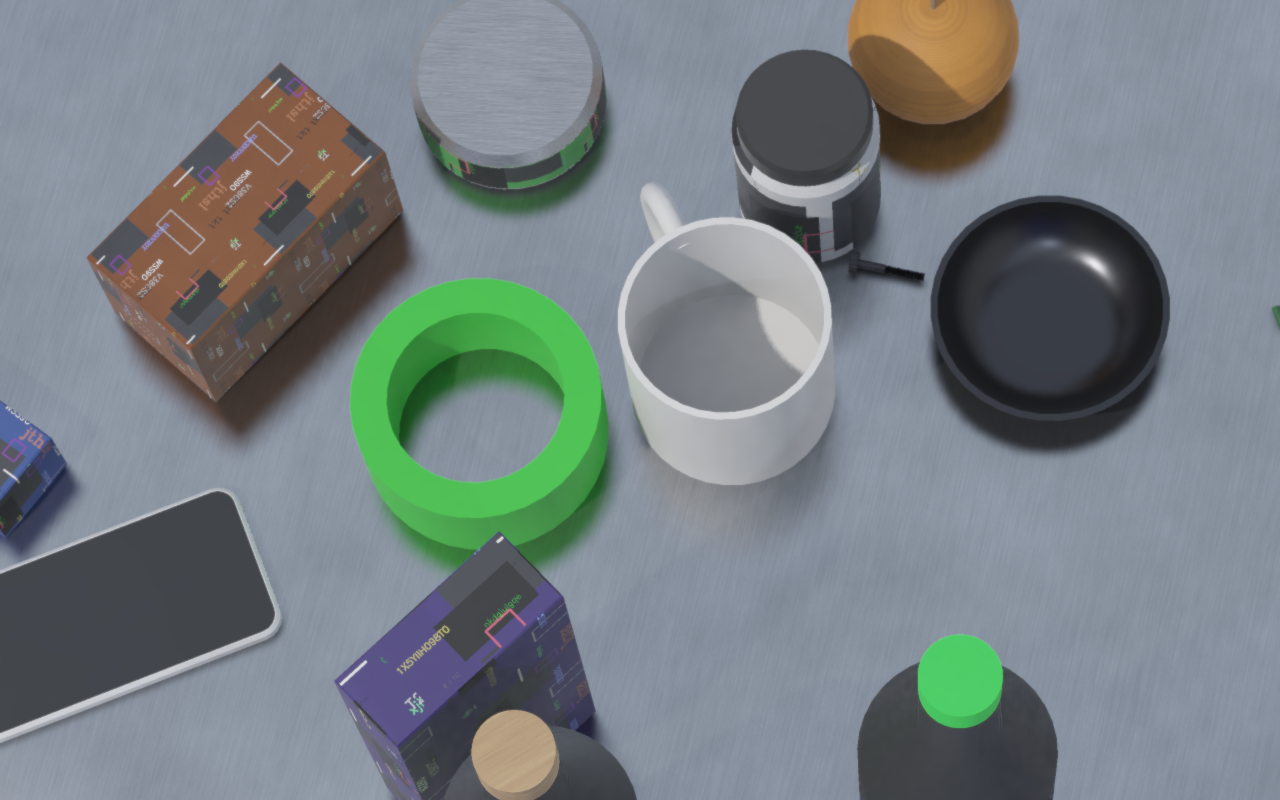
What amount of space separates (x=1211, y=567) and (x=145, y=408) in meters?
0.468

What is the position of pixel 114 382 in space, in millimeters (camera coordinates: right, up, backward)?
(-231, 8, -1937)

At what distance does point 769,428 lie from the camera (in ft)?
6.041

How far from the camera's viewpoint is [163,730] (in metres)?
1.886

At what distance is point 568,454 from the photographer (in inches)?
73.37

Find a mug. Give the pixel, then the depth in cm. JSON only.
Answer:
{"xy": [726, 345], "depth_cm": 192.1}

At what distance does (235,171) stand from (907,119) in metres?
0.294

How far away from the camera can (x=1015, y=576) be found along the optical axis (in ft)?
6.185

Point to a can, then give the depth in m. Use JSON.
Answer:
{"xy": [508, 90], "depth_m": 1.931}

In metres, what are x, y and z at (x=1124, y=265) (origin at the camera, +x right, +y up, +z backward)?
(0.210, 0.058, -1.913)

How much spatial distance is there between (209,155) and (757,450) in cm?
26.7

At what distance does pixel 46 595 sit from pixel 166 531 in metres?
0.058

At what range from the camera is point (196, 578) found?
1898 mm

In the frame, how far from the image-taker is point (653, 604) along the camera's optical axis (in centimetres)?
189.1

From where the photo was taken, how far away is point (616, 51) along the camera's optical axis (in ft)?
6.469

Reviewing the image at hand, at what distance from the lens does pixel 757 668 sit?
1879mm
